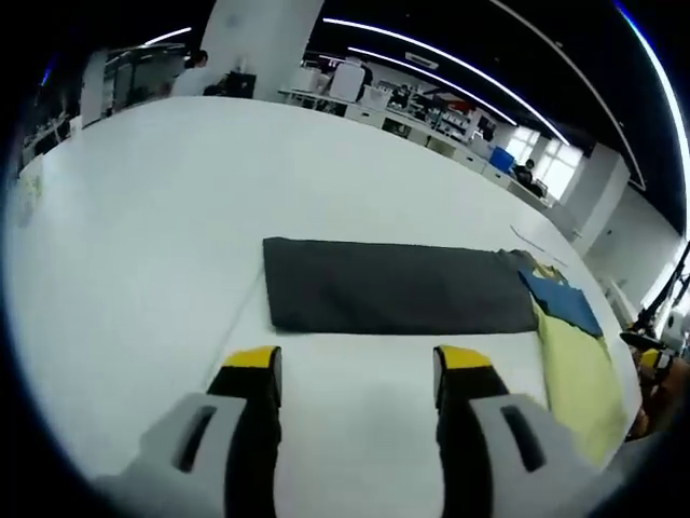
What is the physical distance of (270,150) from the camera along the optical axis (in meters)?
0.402

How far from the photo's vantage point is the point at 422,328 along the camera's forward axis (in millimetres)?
183

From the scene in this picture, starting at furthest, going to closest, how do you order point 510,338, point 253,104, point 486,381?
point 253,104 > point 510,338 > point 486,381

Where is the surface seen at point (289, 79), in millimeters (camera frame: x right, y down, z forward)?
(-802, -2147, 2087)

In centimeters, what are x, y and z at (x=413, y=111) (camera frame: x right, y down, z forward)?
(159.5, -389.3, 516.7)

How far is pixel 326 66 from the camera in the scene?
3.859 metres

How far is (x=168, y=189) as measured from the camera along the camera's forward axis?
236 mm

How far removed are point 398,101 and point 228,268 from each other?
653.8cm

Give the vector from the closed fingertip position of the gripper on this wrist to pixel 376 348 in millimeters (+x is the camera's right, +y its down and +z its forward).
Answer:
(20, 22, 41)

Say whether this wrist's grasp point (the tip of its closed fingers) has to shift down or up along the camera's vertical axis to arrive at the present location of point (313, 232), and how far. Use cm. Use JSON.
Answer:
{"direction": "up", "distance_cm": 7.5}

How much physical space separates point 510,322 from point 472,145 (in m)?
3.111

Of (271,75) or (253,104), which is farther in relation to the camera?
(271,75)

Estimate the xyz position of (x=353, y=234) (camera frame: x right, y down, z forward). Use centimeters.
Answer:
(-0.2, -2.3, 26.3)

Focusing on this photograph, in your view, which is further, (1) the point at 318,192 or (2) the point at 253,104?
(2) the point at 253,104

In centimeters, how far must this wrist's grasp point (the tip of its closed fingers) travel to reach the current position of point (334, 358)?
3.6

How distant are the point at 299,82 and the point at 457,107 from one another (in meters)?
5.282

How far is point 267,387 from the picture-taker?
0.072 m

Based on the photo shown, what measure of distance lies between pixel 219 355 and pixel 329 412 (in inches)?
3.17

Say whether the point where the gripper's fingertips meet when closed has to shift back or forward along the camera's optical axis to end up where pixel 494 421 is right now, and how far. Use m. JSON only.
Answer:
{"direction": "back", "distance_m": 0.078}

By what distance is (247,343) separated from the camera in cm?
13.6

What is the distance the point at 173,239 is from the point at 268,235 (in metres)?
0.109

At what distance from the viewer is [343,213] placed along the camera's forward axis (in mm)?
293

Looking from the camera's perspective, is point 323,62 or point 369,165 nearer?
point 369,165

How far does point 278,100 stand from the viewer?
79.73 inches

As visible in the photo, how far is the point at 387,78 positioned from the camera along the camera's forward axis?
4708 mm

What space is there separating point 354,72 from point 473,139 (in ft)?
6.006

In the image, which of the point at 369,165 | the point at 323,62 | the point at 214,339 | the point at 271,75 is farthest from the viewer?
the point at 323,62
